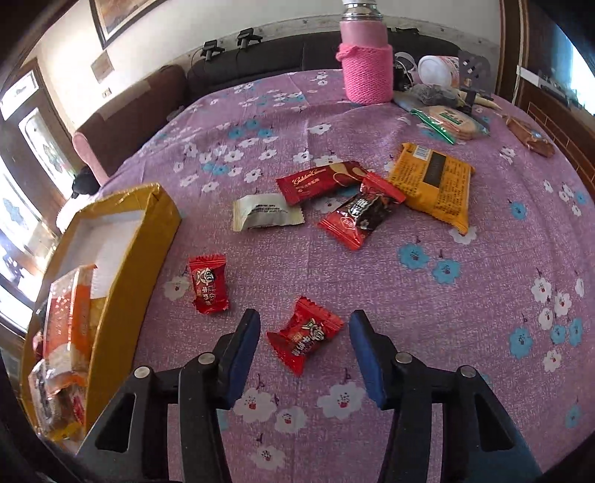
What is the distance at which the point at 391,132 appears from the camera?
0.733 feet

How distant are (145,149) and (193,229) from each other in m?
0.323

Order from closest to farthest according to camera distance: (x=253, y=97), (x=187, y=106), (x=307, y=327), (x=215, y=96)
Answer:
1. (x=307, y=327)
2. (x=253, y=97)
3. (x=215, y=96)
4. (x=187, y=106)

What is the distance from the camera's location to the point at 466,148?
0.202 meters

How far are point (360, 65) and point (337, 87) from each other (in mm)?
136

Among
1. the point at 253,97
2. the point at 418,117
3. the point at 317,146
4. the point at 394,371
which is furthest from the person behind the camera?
the point at 253,97

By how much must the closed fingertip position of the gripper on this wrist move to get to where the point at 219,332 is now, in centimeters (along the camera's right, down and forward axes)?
(-5.7, 1.5, 1.1)

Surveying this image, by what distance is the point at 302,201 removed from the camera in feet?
0.619

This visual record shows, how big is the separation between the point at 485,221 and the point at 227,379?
21.4 cm

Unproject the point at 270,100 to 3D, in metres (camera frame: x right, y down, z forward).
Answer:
(-0.065, -0.298, 0.365)

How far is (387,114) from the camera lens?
25.7 centimetres

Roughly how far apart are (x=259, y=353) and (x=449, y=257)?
0.480 feet

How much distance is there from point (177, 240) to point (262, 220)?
91 millimetres

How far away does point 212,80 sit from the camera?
106.0 cm

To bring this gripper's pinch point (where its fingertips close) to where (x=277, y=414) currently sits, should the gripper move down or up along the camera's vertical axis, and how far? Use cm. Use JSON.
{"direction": "down", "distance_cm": 5.4}

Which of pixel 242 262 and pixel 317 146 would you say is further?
pixel 317 146

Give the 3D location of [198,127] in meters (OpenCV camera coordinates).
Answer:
(-0.203, -0.247, 0.357)

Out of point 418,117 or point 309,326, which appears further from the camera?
point 418,117

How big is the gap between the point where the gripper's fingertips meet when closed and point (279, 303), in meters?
0.024

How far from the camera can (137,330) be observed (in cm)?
14.1

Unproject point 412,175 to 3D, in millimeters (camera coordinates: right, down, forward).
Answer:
(90, -66, 166)

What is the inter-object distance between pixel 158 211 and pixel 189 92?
1583 mm

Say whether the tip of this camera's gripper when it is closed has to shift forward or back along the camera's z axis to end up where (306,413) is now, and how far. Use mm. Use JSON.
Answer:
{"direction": "back", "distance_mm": 23}

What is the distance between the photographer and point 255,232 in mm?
182

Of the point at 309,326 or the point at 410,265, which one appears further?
the point at 410,265

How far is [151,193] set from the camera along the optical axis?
0.563ft

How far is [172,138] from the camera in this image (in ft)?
1.173
